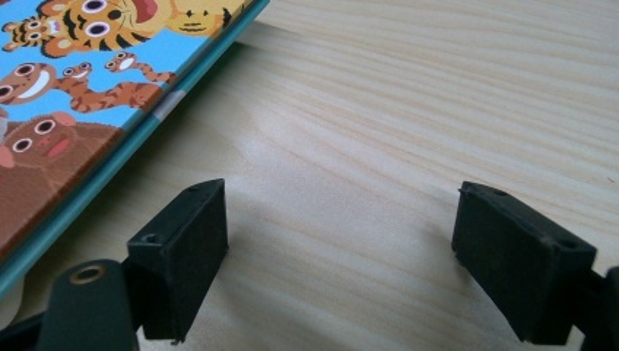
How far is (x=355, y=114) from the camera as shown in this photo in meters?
0.13

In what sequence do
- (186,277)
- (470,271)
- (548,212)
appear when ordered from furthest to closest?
(548,212)
(470,271)
(186,277)

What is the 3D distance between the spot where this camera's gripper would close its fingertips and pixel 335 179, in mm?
6

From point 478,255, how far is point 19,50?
151 millimetres

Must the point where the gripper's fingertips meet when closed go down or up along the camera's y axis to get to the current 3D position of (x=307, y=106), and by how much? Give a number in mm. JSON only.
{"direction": "up", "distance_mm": 35}

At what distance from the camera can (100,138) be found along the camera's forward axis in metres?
0.09

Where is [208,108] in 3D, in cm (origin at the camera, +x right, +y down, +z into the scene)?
(-4.2, -2.7, 13.1)

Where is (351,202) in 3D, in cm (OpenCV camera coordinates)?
(1.5, 0.9, 11.0)

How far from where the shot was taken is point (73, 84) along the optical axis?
96 millimetres

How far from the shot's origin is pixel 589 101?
13.3 cm

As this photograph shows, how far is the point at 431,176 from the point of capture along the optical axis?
116mm

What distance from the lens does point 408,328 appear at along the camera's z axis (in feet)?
0.30

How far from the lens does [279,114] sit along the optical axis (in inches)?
5.12

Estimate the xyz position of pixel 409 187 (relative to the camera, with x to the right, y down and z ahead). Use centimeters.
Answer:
(3.6, 0.5, 11.3)

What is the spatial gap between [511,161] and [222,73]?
0.12 metres

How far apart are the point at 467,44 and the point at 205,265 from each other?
0.501 ft

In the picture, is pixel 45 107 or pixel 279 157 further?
pixel 279 157

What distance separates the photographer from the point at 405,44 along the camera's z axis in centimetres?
15.2

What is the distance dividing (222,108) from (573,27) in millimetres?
177

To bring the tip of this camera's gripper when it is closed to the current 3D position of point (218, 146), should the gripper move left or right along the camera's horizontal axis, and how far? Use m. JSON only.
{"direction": "left", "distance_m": 0.044}

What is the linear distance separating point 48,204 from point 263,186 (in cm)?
6.0

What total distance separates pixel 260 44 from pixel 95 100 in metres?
0.08

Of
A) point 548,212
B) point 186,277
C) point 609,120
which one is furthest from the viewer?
point 609,120

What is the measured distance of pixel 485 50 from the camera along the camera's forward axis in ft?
0.49

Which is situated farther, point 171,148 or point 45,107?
point 171,148

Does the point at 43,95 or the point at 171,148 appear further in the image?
the point at 171,148

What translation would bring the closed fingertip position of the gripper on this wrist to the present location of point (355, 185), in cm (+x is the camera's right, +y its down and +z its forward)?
(0.8, -0.3, 0.1)
